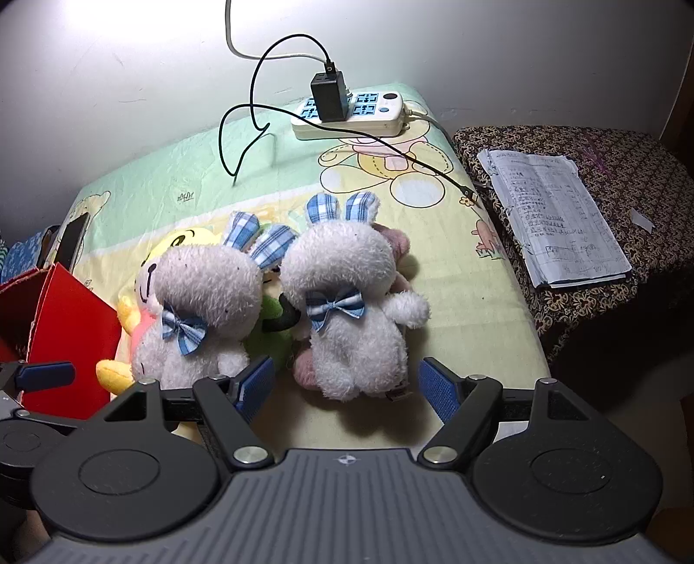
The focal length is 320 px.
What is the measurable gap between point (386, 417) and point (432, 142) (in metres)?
0.358

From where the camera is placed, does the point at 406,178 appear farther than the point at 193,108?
No

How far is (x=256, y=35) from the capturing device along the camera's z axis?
0.410 meters

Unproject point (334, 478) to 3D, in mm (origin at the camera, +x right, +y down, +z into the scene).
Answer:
(-3, 36, 51)

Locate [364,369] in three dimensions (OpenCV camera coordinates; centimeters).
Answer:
(1.0, 5.6, 20.0)

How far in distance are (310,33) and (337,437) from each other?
0.576m

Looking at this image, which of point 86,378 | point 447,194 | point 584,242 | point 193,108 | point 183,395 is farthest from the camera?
point 193,108

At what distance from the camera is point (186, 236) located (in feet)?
0.912

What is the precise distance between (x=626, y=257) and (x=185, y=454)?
0.635 meters

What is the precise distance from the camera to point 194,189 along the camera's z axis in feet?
1.449

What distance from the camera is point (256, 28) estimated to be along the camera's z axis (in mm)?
399

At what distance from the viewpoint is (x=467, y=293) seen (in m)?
0.294

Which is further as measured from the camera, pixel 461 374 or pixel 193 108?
pixel 193 108

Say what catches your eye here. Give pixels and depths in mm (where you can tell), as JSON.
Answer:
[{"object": "power strip", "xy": [351, 115], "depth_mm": 422}, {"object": "green plush", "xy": [271, 321], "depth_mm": 243}, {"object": "pink plush", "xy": [397, 243]}]

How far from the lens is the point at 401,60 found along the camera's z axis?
0.487 meters

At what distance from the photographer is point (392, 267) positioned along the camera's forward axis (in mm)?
215

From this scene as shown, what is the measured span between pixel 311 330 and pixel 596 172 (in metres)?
0.695

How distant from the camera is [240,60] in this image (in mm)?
444
